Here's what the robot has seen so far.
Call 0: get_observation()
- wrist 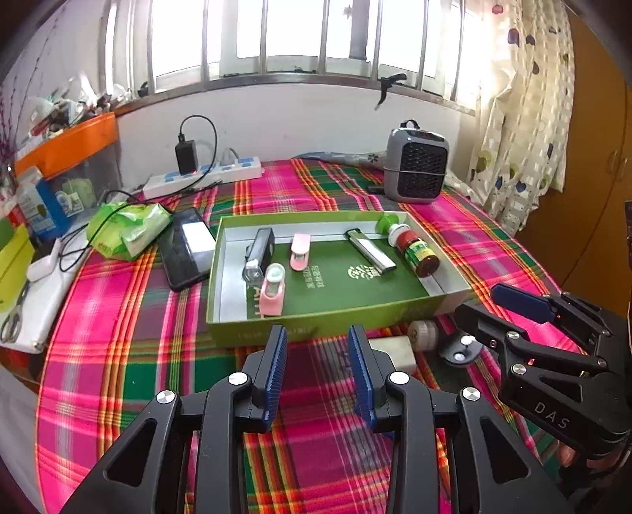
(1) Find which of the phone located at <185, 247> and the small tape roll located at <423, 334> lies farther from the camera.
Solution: The phone.
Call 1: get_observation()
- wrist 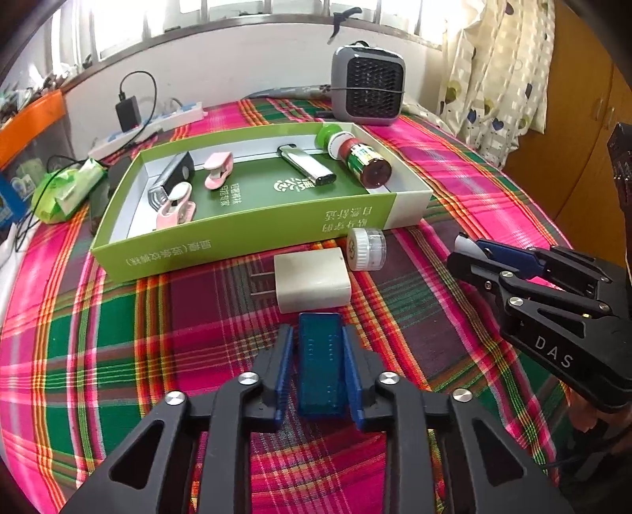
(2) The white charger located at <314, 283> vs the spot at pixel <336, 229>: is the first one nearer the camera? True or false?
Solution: True.
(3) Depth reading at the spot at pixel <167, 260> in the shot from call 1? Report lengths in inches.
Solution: Approximately 5.1 in.
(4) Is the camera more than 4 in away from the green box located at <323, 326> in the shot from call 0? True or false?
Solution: True.
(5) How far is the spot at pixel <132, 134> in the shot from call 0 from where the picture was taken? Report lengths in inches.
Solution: Approximately 15.8 in.
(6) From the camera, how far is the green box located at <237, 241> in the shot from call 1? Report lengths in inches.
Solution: Approximately 5.4 in.
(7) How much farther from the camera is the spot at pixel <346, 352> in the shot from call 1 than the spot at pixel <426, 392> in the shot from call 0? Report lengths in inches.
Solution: 1.2 in.
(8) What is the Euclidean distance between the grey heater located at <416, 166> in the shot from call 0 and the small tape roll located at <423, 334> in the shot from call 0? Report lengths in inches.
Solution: Approximately 11.2 in.
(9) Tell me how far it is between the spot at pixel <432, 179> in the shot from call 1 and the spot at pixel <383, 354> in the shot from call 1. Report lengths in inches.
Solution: Approximately 8.1 in.
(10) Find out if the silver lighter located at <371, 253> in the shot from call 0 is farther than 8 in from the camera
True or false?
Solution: True.
